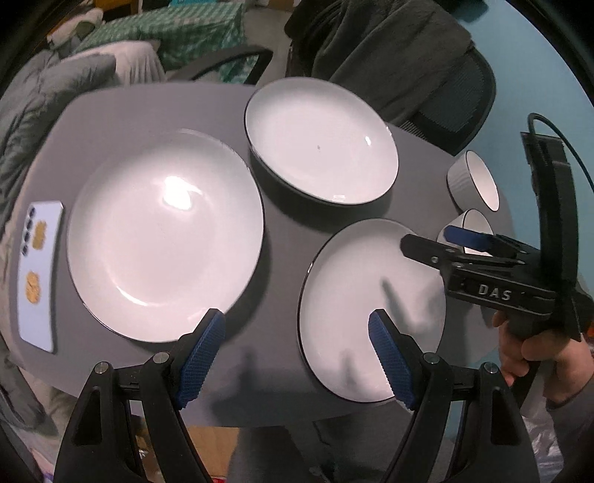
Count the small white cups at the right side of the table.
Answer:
two cups
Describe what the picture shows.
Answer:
A gripper with blue-padded fingers is held over a grey table with white dishes, small white cups and a phone on it, with chairs and fabric around it.
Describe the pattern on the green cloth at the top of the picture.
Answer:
a checked pattern
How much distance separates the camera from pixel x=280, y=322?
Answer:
18.2 cm
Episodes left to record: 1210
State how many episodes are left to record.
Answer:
There are 1210 episodes left to record.
